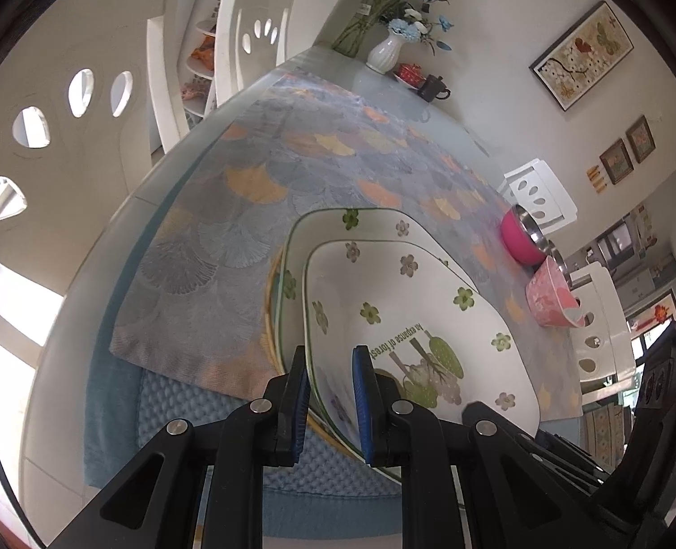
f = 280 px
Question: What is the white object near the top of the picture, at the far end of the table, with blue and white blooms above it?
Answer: A flower vase

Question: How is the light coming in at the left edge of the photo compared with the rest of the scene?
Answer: It is very bright and overexposed.

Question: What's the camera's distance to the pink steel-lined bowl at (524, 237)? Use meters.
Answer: 0.393

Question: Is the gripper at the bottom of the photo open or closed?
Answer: Open

